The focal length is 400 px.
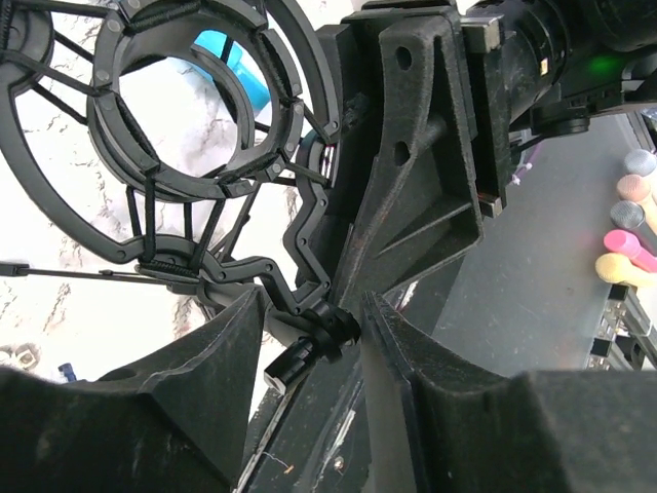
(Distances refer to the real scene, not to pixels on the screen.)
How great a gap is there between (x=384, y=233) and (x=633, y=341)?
0.842 m

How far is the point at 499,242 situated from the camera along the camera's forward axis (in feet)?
1.700

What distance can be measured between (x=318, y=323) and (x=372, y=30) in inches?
4.58

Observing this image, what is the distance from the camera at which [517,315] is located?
0.550 metres

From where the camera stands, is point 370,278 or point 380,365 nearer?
point 380,365

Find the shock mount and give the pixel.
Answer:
(164, 190)

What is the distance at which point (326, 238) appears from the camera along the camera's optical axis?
187 millimetres

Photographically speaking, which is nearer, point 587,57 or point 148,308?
point 587,57

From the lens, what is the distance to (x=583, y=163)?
63.9cm

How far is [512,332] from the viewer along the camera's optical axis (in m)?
0.545

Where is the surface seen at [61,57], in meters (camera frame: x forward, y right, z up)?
(0.247, -0.168, 0.121)

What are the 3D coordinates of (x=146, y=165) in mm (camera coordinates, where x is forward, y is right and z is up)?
(94, -44, 20)

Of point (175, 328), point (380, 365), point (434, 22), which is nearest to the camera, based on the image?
point (380, 365)

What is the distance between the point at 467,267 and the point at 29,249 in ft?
1.390

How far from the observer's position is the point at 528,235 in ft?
1.822

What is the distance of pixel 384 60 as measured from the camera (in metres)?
0.141

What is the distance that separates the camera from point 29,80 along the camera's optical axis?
0.300 feet

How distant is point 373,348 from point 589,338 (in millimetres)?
744
